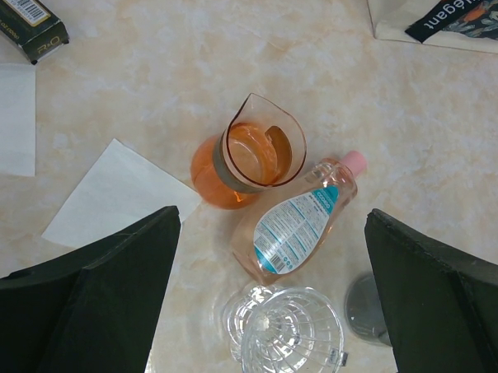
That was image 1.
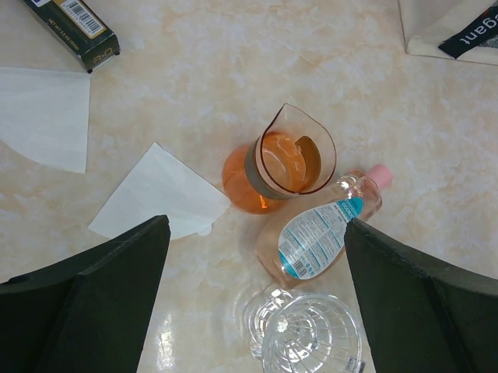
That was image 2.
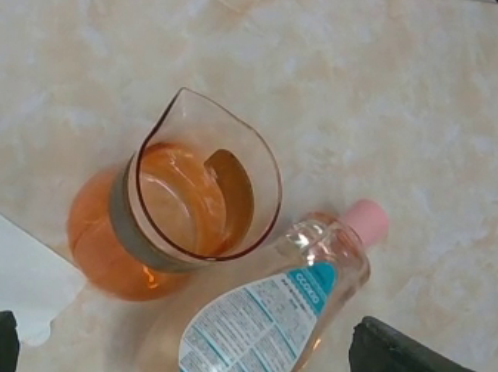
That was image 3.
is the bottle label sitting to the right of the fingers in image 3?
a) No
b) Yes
b
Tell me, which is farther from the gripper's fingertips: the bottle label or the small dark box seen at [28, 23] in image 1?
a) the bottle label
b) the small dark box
b
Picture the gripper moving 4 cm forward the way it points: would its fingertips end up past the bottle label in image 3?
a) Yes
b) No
b
